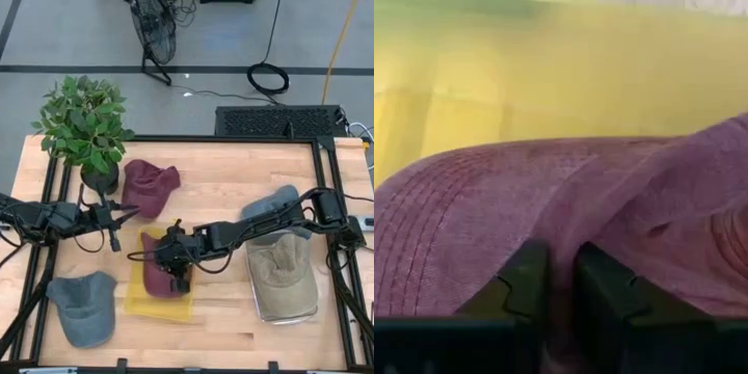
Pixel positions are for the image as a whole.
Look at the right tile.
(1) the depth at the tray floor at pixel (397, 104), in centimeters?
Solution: about 19.1 centimeters
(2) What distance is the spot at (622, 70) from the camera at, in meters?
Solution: about 0.197 meters
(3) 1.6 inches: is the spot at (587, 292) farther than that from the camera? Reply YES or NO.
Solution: YES
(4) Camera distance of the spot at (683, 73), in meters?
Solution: about 0.196 meters
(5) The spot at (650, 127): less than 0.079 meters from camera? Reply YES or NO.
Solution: NO
